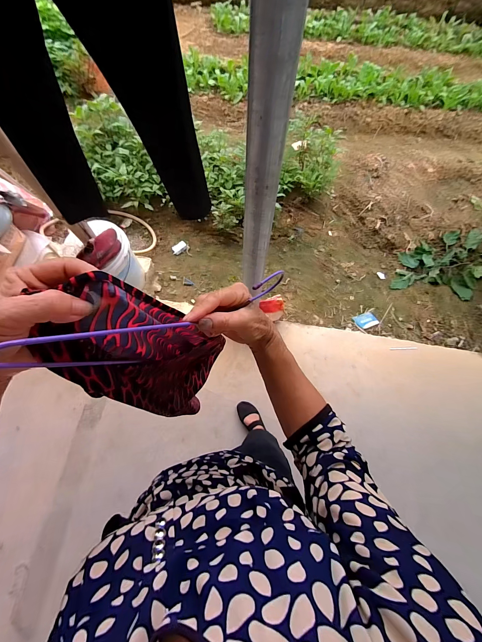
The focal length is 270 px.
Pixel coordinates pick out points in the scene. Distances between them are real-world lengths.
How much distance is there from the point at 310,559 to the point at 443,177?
7.968 ft

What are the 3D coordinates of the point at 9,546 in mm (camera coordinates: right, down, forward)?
(-885, 864, 1017)

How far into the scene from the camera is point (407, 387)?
1265mm

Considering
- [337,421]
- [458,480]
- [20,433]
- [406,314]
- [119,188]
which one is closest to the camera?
[337,421]

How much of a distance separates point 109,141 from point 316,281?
1668 millimetres

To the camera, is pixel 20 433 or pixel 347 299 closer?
pixel 20 433

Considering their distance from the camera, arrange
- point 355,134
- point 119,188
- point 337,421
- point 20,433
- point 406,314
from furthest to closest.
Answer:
1. point 355,134
2. point 119,188
3. point 406,314
4. point 20,433
5. point 337,421

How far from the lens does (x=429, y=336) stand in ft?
4.779

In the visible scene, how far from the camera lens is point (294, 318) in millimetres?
1555

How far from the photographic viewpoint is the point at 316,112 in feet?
7.032

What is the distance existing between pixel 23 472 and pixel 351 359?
5.139ft

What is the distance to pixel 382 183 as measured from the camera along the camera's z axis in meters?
1.860

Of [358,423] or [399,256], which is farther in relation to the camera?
[399,256]

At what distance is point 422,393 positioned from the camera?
4.024 feet

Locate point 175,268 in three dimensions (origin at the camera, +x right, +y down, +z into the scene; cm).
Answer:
(-41.7, -34.0, 168.6)

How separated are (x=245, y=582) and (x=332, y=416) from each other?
20.5cm

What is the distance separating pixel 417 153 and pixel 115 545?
280.9 cm

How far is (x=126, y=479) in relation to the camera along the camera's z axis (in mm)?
1119

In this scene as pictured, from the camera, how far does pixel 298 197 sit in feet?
6.024

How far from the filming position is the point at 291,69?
1.237ft

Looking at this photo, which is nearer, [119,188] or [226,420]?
[226,420]

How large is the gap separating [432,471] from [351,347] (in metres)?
0.607

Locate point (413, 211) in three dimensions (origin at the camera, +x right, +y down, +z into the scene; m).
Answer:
(1.142, -0.722, 1.755)
